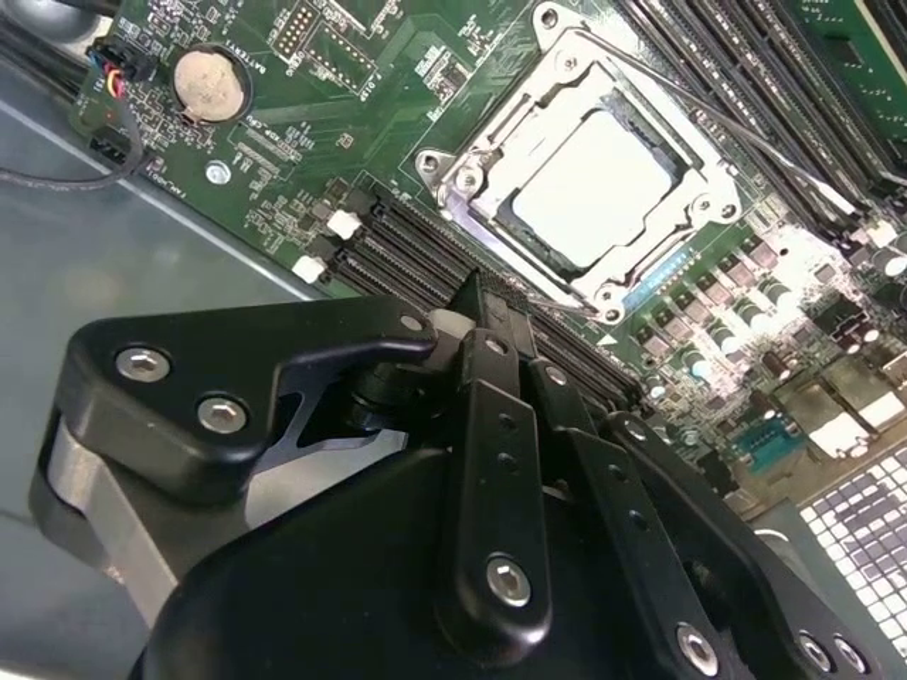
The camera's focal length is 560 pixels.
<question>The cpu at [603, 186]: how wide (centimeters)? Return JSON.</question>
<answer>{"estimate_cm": 4.4}</answer>
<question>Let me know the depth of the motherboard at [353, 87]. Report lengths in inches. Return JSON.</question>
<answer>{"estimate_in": 6.9}</answer>
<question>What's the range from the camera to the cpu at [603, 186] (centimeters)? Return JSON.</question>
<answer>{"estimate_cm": 18.8}</answer>
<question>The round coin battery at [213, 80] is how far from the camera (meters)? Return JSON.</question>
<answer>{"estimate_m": 0.166}</answer>
